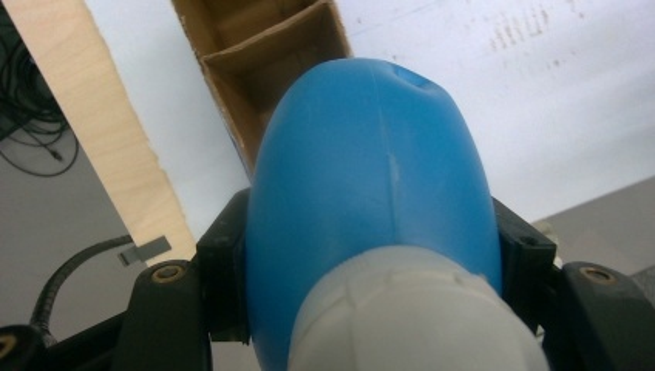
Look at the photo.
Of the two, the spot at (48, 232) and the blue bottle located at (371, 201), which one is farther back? The spot at (48, 232).
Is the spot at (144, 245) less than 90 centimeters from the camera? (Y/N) Y.
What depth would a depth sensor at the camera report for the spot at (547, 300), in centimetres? 7.6 centimeters.
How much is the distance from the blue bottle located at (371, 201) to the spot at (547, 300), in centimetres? 4.8 centimeters.
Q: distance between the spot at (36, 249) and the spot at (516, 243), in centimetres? 161.4 centimeters.
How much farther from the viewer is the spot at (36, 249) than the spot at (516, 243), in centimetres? 114.4 centimeters.
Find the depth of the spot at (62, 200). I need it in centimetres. 118.4 centimeters.
